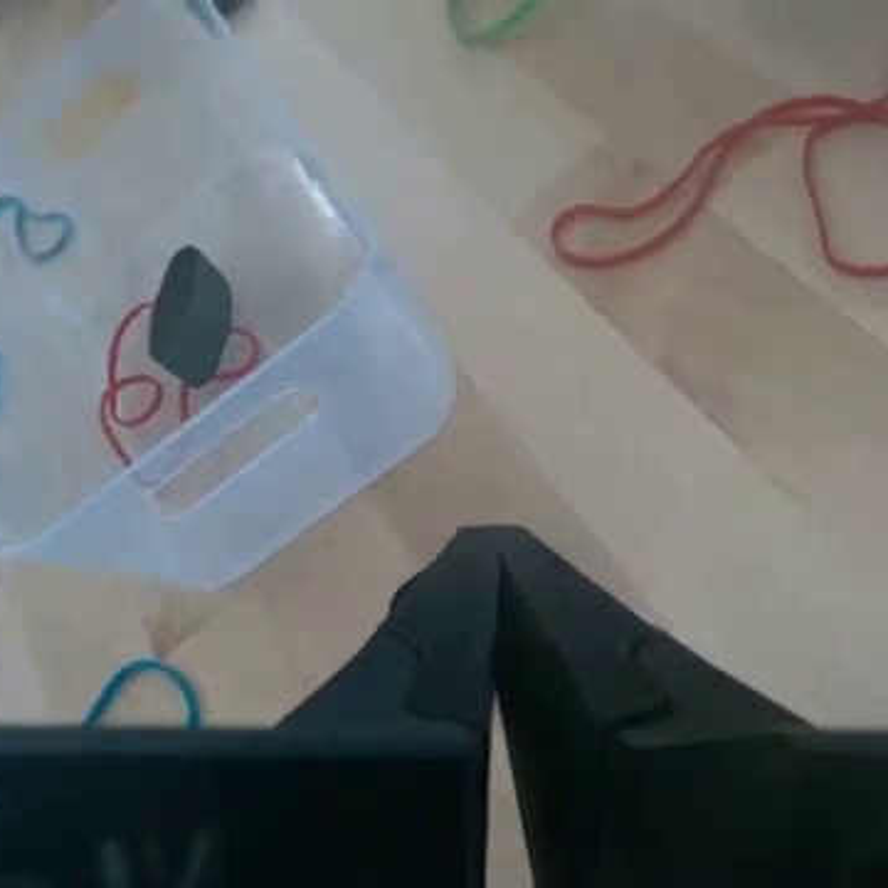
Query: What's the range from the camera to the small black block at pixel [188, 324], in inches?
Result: 11.9 inches
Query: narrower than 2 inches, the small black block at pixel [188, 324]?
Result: yes
